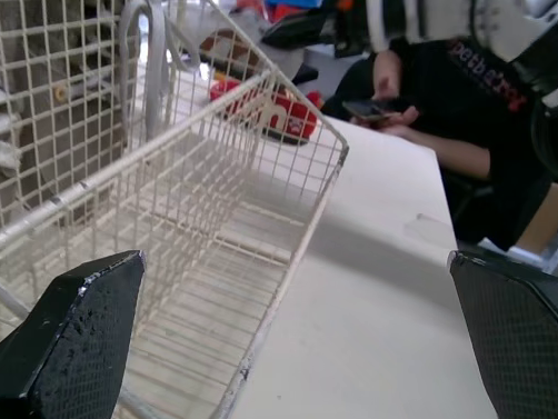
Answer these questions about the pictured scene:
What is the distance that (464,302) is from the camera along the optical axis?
99 mm

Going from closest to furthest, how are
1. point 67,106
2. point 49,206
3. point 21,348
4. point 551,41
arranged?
1. point 21,348
2. point 49,206
3. point 67,106
4. point 551,41

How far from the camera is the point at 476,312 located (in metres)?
0.092

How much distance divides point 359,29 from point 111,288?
0.344 meters

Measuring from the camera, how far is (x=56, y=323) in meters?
0.062

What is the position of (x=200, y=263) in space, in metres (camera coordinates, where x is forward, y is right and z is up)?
(0.329, -0.060, -0.042)

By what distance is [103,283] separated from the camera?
0.076 metres

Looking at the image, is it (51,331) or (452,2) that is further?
(452,2)

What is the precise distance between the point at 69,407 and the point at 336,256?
1.107ft

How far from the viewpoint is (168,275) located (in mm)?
290

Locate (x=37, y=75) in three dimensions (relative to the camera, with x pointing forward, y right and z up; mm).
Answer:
(215, -122, 68)

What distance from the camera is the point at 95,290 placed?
0.236ft

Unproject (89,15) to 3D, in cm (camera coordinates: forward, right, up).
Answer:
(23.3, -10.2, 10.5)

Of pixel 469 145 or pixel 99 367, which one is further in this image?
pixel 469 145

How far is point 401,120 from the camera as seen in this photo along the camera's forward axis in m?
0.920

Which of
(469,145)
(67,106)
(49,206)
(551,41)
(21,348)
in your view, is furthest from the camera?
(469,145)

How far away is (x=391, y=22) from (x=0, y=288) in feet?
1.140

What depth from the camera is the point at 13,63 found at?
19.1 cm

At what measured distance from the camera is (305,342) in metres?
0.290

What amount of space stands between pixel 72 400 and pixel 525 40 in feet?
1.223

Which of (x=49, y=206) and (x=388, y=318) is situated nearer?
(x=49, y=206)

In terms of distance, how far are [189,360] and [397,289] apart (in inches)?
7.66

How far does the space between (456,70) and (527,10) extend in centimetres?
66.1
